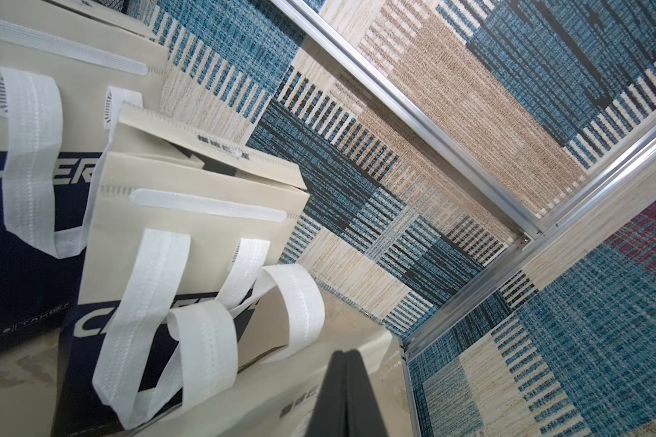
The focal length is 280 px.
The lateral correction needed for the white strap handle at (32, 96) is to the left.
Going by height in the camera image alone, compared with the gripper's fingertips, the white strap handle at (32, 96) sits higher.
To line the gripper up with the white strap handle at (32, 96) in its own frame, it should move 8 in left and 3 in up.
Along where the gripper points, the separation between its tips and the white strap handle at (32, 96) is 5 in.
